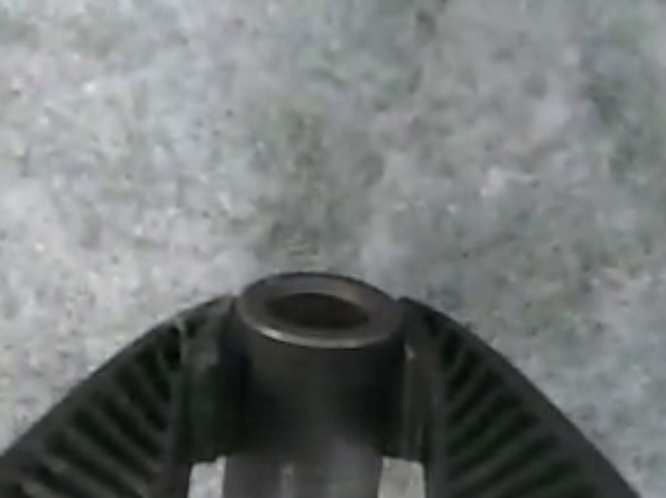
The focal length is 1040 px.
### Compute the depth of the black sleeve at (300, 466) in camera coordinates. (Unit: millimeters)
117 millimeters or so.

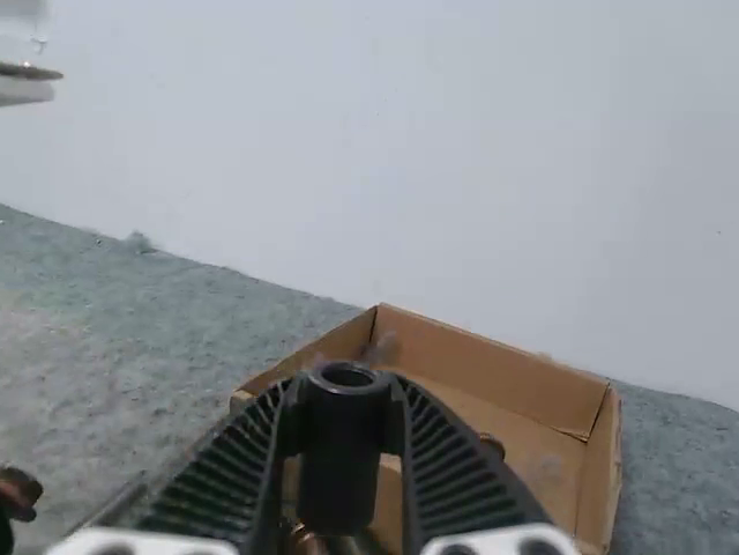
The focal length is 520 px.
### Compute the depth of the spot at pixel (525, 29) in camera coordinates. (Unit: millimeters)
389 millimeters or so.

